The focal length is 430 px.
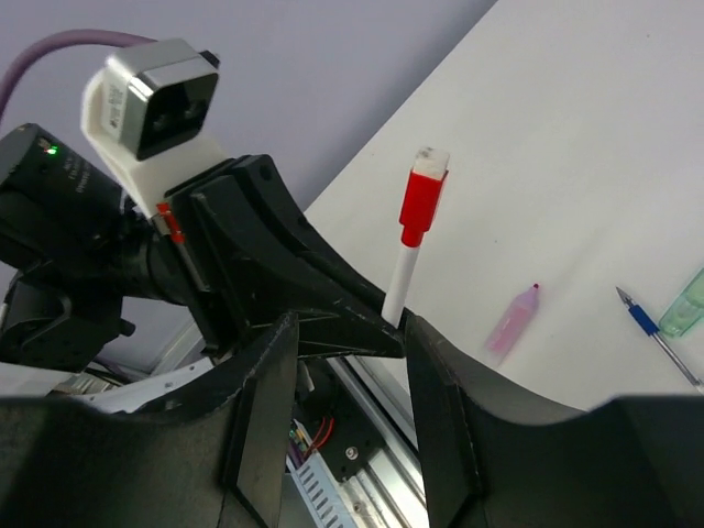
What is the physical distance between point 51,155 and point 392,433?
1.306ft

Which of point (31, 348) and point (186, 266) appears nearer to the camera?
point (186, 266)

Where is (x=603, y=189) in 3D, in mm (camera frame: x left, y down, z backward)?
(-269, -86, -465)

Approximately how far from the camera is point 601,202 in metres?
0.46

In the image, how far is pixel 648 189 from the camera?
0.44 metres

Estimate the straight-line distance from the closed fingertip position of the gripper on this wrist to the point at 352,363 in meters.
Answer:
0.40

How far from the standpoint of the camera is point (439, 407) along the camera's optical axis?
89mm

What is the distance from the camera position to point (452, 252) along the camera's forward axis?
1.741 feet

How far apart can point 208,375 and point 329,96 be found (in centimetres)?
65.6

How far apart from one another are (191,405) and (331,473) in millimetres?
462

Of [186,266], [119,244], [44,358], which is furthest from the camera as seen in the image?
[44,358]

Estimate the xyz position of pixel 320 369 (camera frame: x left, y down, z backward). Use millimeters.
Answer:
(43, 121, -520)

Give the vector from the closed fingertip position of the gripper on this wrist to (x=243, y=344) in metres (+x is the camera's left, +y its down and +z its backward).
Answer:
(0.059, 0.022, -0.082)

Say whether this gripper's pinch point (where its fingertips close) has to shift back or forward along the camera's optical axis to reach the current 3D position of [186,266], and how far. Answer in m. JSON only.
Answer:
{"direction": "forward", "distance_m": 0.059}

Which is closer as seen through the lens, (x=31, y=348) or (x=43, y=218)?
(x=43, y=218)

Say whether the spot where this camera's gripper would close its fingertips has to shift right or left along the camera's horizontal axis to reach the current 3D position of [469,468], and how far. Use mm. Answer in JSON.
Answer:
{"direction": "right", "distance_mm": 19}

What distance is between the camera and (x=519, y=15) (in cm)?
65.5

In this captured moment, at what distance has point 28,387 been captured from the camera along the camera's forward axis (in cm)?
30.2

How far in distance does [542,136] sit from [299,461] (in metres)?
0.50

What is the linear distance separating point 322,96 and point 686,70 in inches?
18.38

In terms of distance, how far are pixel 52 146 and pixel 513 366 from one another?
1.355ft

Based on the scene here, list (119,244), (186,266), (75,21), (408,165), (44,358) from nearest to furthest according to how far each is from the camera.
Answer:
(186,266) < (119,244) < (44,358) < (75,21) < (408,165)

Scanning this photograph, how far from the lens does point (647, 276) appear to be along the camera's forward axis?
40.5cm

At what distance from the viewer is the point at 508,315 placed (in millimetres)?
451

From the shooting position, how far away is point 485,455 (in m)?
0.06

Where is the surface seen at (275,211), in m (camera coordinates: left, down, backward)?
(0.040, -0.028, -0.216)

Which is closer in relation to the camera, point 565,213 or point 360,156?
point 565,213
